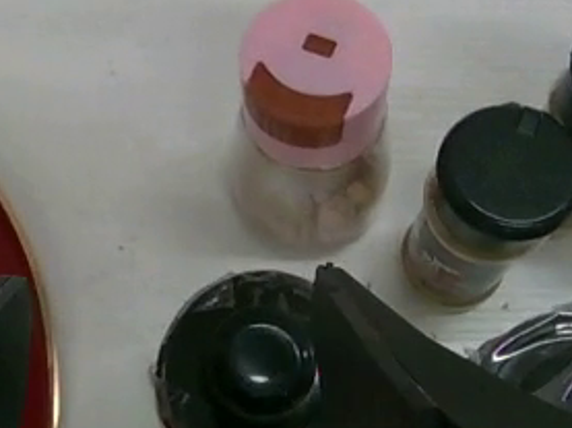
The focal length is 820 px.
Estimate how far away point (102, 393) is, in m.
0.321
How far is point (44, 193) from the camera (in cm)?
35.5
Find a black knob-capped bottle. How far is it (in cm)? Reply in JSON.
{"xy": [246, 379], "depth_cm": 17.8}
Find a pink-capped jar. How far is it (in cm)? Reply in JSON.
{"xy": [316, 116], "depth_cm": 23.8}
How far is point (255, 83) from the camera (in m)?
0.244
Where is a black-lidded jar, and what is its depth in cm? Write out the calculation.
Location: (511, 174)
Edges: (437, 156), (529, 248)
Apparent size = √((529 − 437)² + (248 − 156)²) = 130 px
Real size ≈ 3.6 cm
Depth = focal length × real size / apparent size = 820 × 3.6 / 130 = 22.7 cm
